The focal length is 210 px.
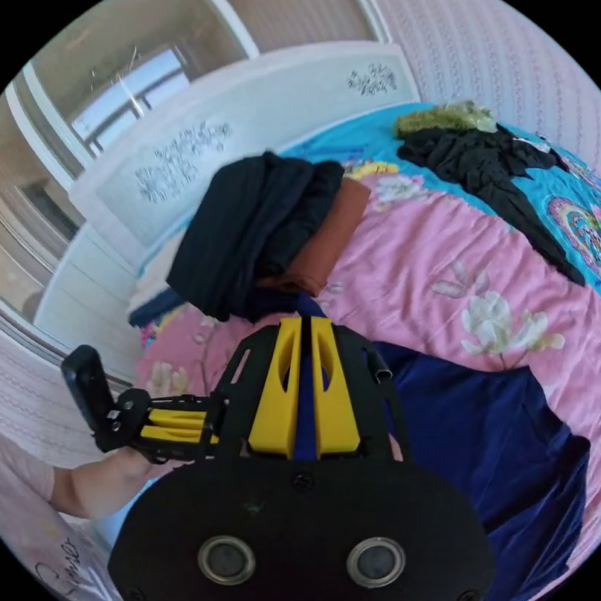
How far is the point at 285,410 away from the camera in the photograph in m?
0.065

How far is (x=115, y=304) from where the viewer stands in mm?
886

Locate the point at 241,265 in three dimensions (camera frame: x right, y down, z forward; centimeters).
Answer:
(-8.4, -5.0, 29.1)

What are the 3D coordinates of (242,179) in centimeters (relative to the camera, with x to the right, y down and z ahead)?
(-9.1, -19.0, 29.3)

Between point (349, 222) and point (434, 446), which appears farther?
point (349, 222)

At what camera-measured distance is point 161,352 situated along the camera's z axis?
39.9 centimetres

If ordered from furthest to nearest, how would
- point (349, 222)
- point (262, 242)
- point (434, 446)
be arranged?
point (349, 222) → point (262, 242) → point (434, 446)

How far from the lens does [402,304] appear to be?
26.1cm

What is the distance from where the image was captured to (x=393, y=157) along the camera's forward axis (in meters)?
0.521

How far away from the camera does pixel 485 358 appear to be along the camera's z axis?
185 mm

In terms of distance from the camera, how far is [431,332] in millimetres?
227

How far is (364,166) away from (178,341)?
0.650 metres

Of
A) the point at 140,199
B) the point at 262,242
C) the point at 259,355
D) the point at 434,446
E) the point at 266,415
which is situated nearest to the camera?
the point at 266,415

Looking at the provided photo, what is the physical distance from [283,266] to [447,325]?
0.226m

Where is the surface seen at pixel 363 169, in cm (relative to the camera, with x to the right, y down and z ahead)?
(17.3, -36.5, 50.7)

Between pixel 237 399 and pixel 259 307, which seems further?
pixel 259 307

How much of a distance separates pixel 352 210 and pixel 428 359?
0.280 m

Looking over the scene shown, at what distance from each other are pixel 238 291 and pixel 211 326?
0.126 meters

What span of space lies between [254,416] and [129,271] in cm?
115.5

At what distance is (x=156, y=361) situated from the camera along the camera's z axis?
0.393m

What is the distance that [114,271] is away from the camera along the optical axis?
2.666 feet

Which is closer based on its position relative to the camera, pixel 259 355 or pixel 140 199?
pixel 259 355

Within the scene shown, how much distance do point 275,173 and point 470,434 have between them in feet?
1.322
